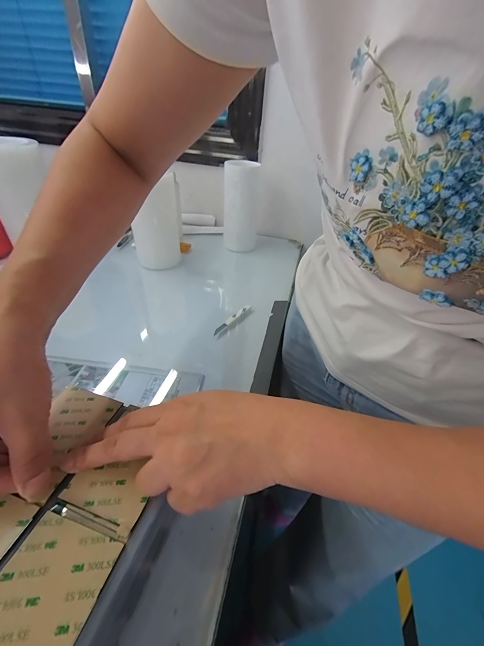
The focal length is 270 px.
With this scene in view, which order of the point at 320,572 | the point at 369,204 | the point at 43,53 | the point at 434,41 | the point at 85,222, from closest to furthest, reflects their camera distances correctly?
the point at 434,41, the point at 369,204, the point at 85,222, the point at 320,572, the point at 43,53

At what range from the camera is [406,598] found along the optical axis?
789 mm

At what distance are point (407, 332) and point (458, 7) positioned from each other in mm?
196

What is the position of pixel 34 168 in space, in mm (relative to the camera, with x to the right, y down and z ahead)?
(-415, -308, 554)

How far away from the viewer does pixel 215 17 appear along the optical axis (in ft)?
0.565

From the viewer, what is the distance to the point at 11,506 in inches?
7.50

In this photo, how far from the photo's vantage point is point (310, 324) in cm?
34.6

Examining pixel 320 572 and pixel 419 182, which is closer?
pixel 419 182

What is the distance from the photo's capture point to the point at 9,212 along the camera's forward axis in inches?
21.71

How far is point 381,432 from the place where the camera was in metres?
0.175

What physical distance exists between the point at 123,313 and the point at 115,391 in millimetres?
335

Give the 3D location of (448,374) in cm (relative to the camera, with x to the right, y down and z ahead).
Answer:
(17.9, 4.4, 23.6)

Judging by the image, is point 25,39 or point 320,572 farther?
point 25,39

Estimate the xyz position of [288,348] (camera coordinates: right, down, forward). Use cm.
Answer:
(7.5, 4.0, 44.2)

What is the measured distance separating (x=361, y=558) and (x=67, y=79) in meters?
1.377

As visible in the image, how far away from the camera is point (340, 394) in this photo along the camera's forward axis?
33.7 centimetres

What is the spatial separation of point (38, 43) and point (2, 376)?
1.080 meters

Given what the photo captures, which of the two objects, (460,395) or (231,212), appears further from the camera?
(231,212)

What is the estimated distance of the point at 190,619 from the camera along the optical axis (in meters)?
0.215

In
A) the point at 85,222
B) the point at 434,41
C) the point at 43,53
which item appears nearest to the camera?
the point at 434,41

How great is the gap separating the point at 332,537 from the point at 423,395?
0.977ft

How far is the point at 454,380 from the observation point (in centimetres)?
23.6

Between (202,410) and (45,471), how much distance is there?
0.398 feet
